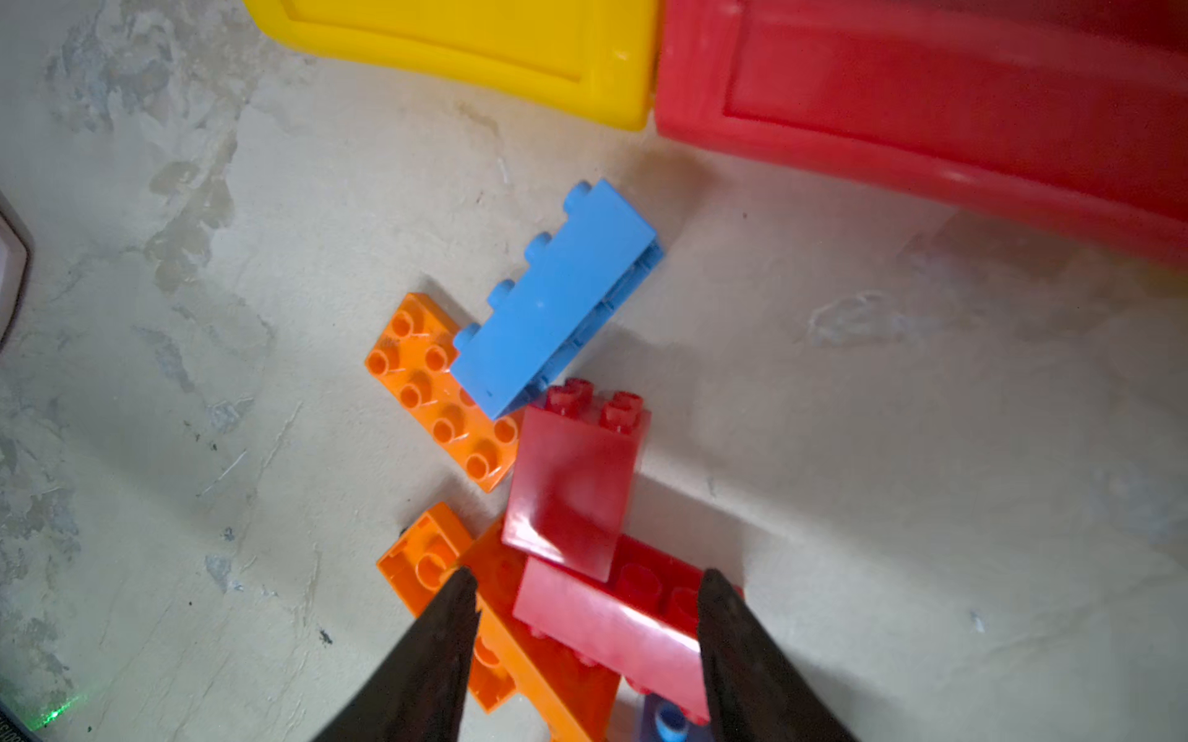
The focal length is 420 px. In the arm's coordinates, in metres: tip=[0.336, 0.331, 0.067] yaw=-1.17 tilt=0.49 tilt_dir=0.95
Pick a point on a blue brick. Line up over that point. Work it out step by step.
Blue brick: pixel (559, 296)
Spot straight below the gripper: (603, 557)
Error right in the picture ~ -0.010 m
Error up in the picture ~ 0.066 m
Picture right, in the arm's axes = (cos(yaw), sin(yaw)) = (cos(-1.17), sin(-1.17)) = (0.390, -0.921)
Picture up, in the arm's axes = (-sin(yaw), cos(yaw)) = (0.921, 0.390)
Move = error right * picture right + error up * picture up = -0.010 * (0.390, -0.921) + 0.066 * (0.921, 0.390) = (0.057, 0.035) m
New position = tip + move = (0.336, 0.331) + (0.057, 0.035) = (0.393, 0.366) m
Length of the move = sqrt(0.057**2 + 0.035**2) = 0.067 m
Already lined up (within 0.02 m)? 0.067 >= 0.02, so no
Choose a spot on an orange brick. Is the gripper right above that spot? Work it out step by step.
Orange brick: pixel (547, 668)
Spot straight below the gripper: (603, 557)
Error right in the picture ~ -0.017 m
Error up in the picture ~ -0.035 m
Picture right, in the arm's axes = (cos(yaw), sin(yaw)) = (cos(-1.17), sin(-1.17)) = (0.390, -0.921)
Picture up, in the arm's axes = (-sin(yaw), cos(yaw)) = (0.921, 0.390)
Move = error right * picture right + error up * picture up = -0.017 * (0.390, -0.921) + (-0.035) * (0.921, 0.390) = (-0.039, 0.002) m
New position = tip + move = (0.336, 0.331) + (-0.039, 0.002) = (0.297, 0.333) m
Length of the move = sqrt((-0.039)**2 + 0.002**2) = 0.039 m
Lined up (within 0.02 m)? 0.039 >= 0.02, so no
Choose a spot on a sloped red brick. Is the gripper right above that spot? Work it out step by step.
Sloped red brick: pixel (571, 488)
Spot straight below the gripper: (603, 557)
Error right in the picture ~ -0.009 m
Error up in the picture ~ 0.018 m
Picture right, in the arm's axes = (cos(yaw), sin(yaw)) = (cos(-1.17), sin(-1.17)) = (0.390, -0.921)
Picture up, in the arm's axes = (-sin(yaw), cos(yaw)) = (0.921, 0.390)
Move = error right * picture right + error up * picture up = -0.009 * (0.390, -0.921) + 0.018 * (0.921, 0.390) = (0.013, 0.015) m
New position = tip + move = (0.336, 0.331) + (0.013, 0.015) = (0.349, 0.346) m
Length of the move = sqrt(0.013**2 + 0.015**2) = 0.01985 m
Lined up (within 0.02 m)? 0.01985 < 0.02, so yes
